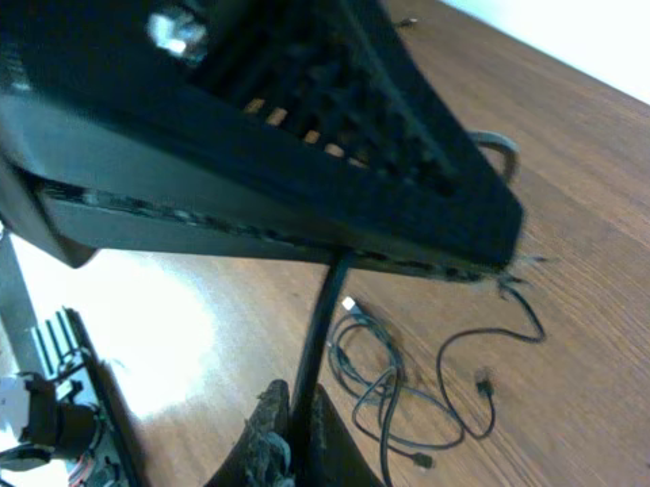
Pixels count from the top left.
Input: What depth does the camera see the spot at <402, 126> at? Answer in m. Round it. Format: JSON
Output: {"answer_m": 0.08}
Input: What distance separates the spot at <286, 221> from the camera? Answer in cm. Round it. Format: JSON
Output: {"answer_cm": 6}
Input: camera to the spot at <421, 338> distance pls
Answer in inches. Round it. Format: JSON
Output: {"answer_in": 19}
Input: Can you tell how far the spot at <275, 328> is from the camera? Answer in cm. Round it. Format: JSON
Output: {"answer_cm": 54}
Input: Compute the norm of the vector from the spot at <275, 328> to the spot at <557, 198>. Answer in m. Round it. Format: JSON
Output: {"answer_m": 0.36}
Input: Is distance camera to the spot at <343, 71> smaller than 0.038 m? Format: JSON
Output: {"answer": false}
